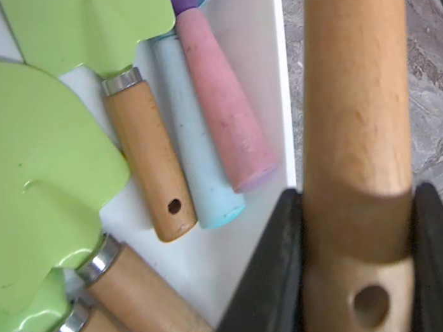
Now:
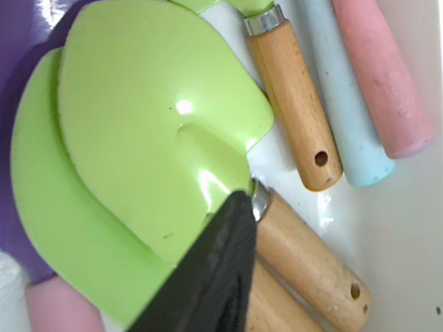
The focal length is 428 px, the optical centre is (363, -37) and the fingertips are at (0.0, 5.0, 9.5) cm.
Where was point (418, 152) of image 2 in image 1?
[259, 184]
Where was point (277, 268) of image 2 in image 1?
[122, 319]
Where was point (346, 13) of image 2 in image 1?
[198, 68]
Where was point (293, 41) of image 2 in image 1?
[149, 98]
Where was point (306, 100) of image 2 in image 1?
[160, 151]
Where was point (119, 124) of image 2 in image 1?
out of view
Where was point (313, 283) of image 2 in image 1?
out of view
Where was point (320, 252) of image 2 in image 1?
[170, 301]
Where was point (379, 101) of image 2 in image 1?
[225, 140]
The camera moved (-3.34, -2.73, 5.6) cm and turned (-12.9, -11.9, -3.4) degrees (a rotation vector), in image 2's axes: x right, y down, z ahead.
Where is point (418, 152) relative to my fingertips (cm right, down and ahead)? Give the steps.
Same point in image 1: (259, 184)
Lens distortion: small
Corrected for the turn = (259, 184) rotated by (12.9, 11.9, 3.4) degrees = (346, 65)
Parallax in y = 65 − 152 = -87 px
Pixels from centre = 65 − (-37) = 102 px
Depth = (focal length × move down − pixels from centre × move ahead) ÷ parallax = (428 × (-2.73) − 102 × 5.6) ÷ (-87) = (-1168.44 − 571.2) ÷ (-87) = -1739.64 ÷ (-87) = 20.0 cm
Right of the camera ≈ 2.6 cm
Down from the camera ≈ 8.3 cm
From the fingertips = (right, down, depth) − fingertips = (2.6, 8.3, 20.0) − (0.0, 5.0, 9.5) = (2.6, 3.3, 10.5) cm
Is that point where the fingertips would close? no
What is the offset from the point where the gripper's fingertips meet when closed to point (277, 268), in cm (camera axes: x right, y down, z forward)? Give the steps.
Same point in image 1: (122, 319)
Lens distortion: small
Corrected for the turn = (122, 319) rotated by (12.9, 11.9, 3.4) degrees = (237, 150)
Parallax in y = 150 − 268 = -118 px
Pixels from centre = 150 − (-37) = 187 px
Depth = (focal length × move down − pixels from centre × move ahead) ÷ parallax = (428 × (-2.73) − 187 × 5.6) ÷ (-118) = (-1168.44 − 1047.2) ÷ (-118) = -2215.64 ÷ (-118) = 18.8 cm
Right of the camera ≈ -3.8 cm
Down from the camera ≈ 12.5 cm
From the fingertips = (right, down, depth) − fingertips = (-3.8, 12.5, 18.8) − (0.0, 5.0, 9.5) = (-3.8, 7.5, 9.3) cm
Is that point where the fingertips would close? no
